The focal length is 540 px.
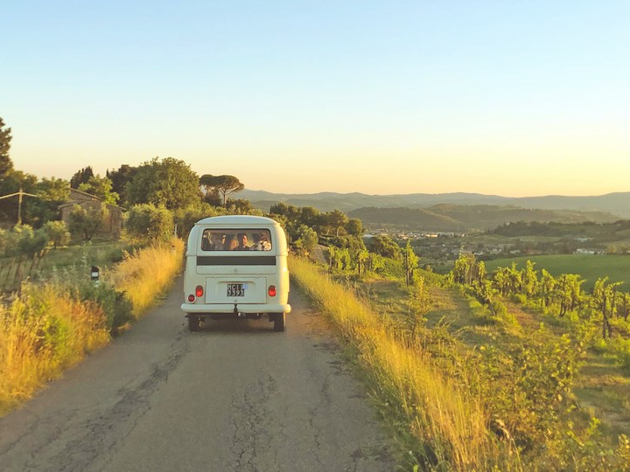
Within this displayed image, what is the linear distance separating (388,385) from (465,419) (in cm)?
179

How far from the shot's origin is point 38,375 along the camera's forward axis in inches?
272

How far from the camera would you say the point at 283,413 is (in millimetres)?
5886

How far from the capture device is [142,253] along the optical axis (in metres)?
22.8

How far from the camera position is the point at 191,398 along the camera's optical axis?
6408 mm

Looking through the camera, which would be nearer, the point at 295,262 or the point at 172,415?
the point at 172,415

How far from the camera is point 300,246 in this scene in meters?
40.4

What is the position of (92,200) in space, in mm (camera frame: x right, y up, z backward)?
(-25634, 4073, -61348)

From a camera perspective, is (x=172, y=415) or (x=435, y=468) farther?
(x=172, y=415)

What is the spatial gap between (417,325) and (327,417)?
4.63m

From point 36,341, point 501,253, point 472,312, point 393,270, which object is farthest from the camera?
point 501,253

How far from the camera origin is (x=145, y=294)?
48.0 feet

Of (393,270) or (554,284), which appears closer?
(554,284)

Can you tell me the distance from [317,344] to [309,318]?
3182 mm

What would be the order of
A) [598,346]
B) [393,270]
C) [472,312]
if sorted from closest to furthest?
[598,346], [472,312], [393,270]

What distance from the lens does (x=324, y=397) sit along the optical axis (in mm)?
6518

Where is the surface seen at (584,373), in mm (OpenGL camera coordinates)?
(6494, -3328, -13042)

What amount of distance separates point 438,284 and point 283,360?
2382cm

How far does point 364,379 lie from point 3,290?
24.5 metres

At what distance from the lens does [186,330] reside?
437 inches

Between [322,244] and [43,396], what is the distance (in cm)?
6327

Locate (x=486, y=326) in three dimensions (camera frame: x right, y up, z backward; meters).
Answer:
(5.62, -2.97, -17.63)

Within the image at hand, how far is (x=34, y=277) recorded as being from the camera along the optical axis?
29911mm
